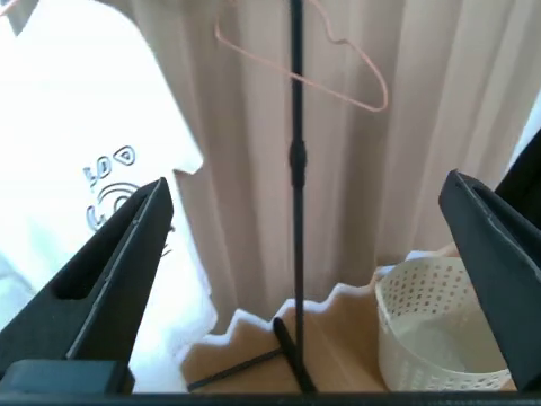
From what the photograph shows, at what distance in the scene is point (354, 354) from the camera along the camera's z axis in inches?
48.60

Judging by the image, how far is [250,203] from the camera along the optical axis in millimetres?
995

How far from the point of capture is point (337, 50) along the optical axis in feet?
2.602

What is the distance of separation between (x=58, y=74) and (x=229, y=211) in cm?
61.2

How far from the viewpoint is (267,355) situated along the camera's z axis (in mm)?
1262

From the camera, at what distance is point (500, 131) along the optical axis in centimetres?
112.8

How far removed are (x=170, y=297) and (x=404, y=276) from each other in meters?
0.693

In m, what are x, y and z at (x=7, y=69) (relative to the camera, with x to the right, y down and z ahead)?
(-0.294, -0.150, 0.419)

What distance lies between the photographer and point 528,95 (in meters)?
1.066

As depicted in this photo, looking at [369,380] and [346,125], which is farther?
[369,380]

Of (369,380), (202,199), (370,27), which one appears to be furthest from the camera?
(369,380)

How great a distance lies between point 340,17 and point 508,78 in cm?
56.8

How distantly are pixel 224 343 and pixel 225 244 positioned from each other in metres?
0.411

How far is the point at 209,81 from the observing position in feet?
2.601

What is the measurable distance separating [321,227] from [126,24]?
0.751m

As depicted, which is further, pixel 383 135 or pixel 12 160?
pixel 383 135

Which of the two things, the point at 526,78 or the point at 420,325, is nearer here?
the point at 526,78

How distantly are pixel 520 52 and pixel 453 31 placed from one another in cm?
25.9

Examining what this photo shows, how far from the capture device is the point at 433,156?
1088 mm

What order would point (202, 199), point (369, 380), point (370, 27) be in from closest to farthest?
point (370, 27) < point (202, 199) < point (369, 380)

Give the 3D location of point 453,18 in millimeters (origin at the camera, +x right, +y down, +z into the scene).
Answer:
(414, -417, 818)

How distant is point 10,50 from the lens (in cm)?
42.4

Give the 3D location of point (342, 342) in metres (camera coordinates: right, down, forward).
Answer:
(0.250, 0.485, 1.275)
